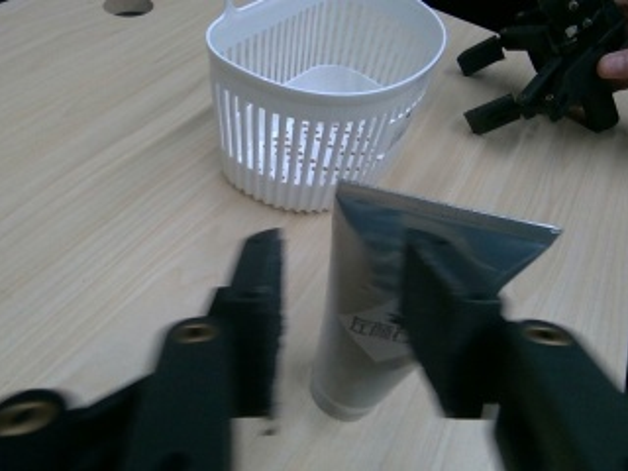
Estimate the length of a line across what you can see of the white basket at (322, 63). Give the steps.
Real size ≈ 11.8 cm
Edges: (214, 105), (415, 105)
Size in the image = 415 − 214 = 201 px
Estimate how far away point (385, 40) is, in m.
0.322
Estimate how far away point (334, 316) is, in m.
0.156
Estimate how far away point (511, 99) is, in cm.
34.3
